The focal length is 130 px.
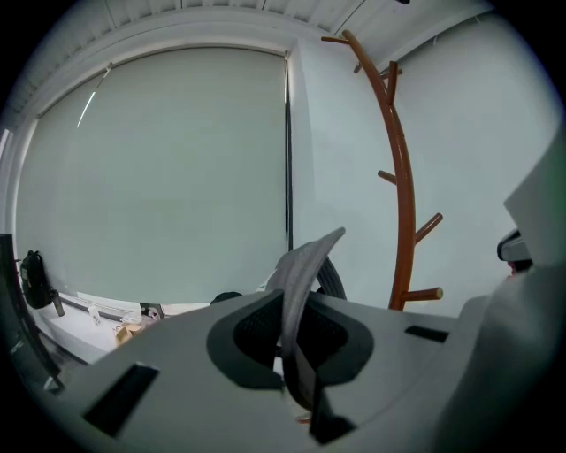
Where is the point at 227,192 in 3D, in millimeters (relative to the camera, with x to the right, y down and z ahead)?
(-282, -168, 625)

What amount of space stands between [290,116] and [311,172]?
48.2 centimetres

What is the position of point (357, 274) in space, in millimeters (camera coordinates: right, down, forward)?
(403, 268, 656)

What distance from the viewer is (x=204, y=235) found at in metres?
0.591

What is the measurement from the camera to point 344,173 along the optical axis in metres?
0.600

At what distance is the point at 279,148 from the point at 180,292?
95.9cm

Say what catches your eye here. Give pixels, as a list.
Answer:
- wide drawn window blind (176,176)

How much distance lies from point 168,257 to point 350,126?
121.2cm

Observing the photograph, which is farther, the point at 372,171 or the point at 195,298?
the point at 372,171

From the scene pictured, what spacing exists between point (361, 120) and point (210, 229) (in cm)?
112.5

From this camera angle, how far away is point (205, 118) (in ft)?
1.804

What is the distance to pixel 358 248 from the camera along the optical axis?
2.124ft

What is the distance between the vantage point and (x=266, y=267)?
0.712 m

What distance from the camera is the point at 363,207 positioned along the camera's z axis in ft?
2.145

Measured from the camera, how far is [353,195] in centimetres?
62.3

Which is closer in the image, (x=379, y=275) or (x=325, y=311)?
(x=325, y=311)

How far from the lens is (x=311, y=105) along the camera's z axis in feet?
1.738

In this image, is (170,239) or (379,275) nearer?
(170,239)
